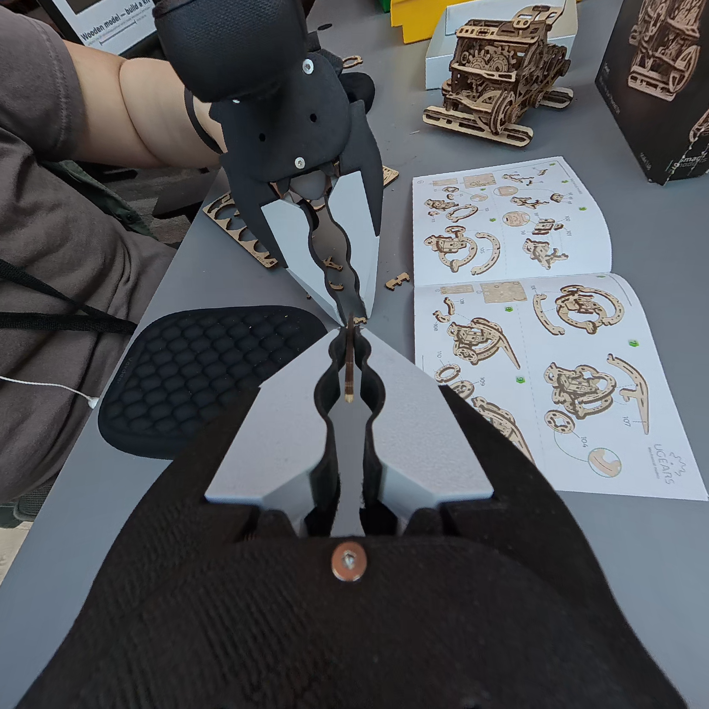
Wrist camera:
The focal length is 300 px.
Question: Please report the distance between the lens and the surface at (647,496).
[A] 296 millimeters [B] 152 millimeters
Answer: B

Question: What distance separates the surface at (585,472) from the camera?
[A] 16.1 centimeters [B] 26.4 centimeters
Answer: A

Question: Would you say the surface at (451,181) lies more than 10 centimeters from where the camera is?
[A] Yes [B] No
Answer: A

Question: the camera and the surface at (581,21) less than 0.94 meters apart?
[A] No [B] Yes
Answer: B

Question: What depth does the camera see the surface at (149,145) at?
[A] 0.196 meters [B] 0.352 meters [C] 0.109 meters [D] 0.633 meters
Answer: B

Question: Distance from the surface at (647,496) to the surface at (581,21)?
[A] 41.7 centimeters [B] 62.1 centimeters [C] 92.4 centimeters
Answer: B

